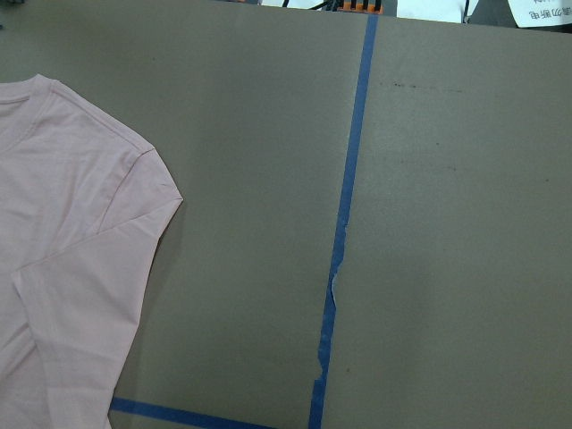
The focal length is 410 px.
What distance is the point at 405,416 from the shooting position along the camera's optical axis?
1.059 feet

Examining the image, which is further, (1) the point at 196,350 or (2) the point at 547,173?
(2) the point at 547,173

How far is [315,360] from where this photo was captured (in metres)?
0.338

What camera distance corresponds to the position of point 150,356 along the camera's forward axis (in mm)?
346

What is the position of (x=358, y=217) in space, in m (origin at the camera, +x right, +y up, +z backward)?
(0.064, -0.004, -0.369)

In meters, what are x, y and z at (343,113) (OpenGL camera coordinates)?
(0.054, 0.096, -0.397)

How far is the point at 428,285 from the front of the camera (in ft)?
1.145

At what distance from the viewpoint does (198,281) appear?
36.1 centimetres

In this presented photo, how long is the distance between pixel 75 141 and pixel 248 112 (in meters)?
0.173

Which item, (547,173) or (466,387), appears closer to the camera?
(466,387)

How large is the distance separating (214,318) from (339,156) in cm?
18.3

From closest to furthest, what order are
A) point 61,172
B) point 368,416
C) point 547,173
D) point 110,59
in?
point 368,416 → point 547,173 → point 61,172 → point 110,59

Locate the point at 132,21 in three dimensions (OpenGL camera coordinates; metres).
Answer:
(-0.165, 0.205, -0.441)

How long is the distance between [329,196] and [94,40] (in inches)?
11.86

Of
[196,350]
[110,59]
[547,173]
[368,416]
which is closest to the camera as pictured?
[368,416]

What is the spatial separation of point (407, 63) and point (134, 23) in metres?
0.289

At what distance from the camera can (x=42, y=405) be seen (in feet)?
1.107

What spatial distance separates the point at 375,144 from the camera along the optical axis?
0.387 metres

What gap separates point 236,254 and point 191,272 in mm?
42

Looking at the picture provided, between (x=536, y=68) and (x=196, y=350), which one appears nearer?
(x=196, y=350)

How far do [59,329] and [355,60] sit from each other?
1.211 feet

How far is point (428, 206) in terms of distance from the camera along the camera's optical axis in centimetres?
36.8

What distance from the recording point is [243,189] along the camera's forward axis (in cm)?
38.2
